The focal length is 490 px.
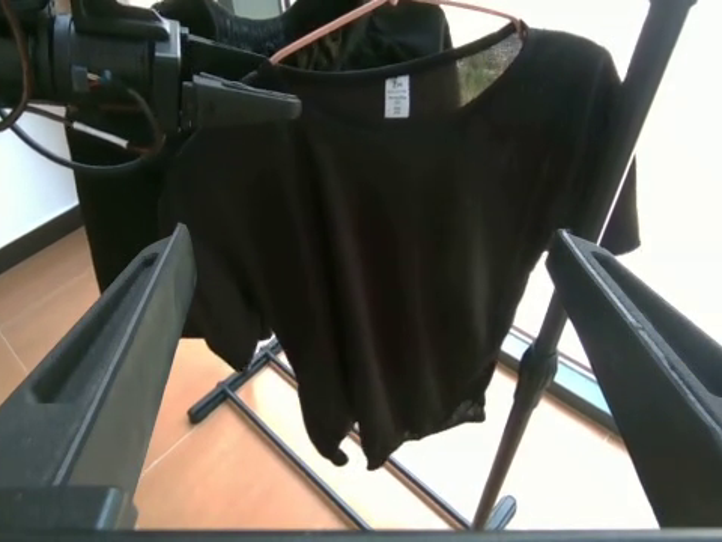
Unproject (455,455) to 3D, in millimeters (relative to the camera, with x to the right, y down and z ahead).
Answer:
(220, 440, 1170)

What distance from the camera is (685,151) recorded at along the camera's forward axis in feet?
3.08

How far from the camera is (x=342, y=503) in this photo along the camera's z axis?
1111 mm

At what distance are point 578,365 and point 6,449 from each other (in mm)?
1391

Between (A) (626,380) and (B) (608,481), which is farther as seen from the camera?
(B) (608,481)

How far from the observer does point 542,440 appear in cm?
122.7

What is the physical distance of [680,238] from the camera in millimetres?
1079

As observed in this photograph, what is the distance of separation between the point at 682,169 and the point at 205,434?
1231mm

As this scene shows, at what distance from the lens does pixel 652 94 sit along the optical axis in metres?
0.27

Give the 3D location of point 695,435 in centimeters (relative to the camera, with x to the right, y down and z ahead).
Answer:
(5.8, 2.9, 8.7)

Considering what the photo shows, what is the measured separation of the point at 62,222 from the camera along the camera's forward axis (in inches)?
69.02

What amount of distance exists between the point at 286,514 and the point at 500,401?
1.947 feet

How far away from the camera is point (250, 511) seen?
3.661ft

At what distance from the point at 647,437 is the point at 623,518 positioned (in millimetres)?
1241

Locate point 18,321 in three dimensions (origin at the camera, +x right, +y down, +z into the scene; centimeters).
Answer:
(-108.3, 16.0, 146.4)

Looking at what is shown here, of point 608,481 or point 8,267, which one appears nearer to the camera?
point 608,481

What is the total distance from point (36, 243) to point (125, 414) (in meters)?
1.98

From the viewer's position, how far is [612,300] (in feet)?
0.38

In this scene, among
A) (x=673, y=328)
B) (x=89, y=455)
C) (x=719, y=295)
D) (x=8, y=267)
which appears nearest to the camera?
(x=89, y=455)

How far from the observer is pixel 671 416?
93mm

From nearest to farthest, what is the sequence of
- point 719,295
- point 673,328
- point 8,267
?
point 673,328
point 719,295
point 8,267

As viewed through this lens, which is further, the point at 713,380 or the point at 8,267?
the point at 8,267

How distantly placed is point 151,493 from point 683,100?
1.38 m
